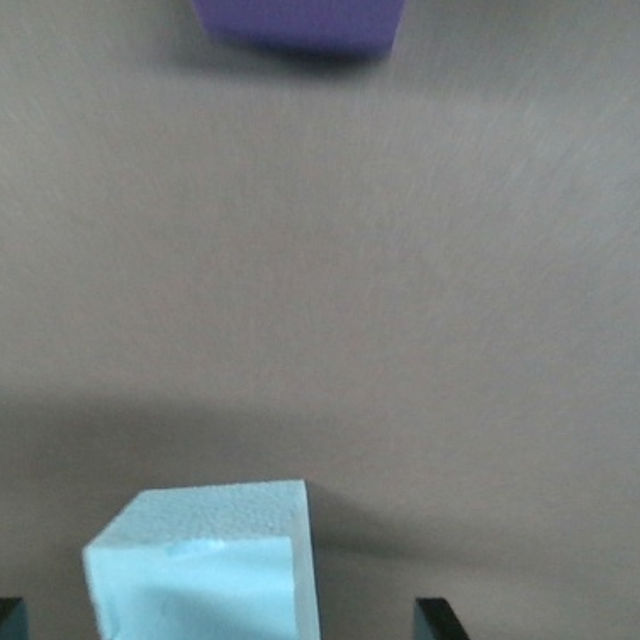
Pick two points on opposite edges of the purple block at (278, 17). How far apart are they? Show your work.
True size ≈ 6.0 cm
Edge pixels: (199, 17), (399, 17)
Size in pixels = 399 - 199 = 200 px
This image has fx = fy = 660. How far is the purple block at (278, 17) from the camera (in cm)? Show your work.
Depth = focal length · true size / size in pixels = 660 · 6.0 / 200 = 19.8 cm
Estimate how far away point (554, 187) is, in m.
0.20
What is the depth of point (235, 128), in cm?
21.2
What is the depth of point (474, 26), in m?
0.20
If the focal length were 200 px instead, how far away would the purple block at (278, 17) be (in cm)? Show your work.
Depth = focal length · true size / size in pixels = 200 · 6.0 / 200 = 6.0 cm
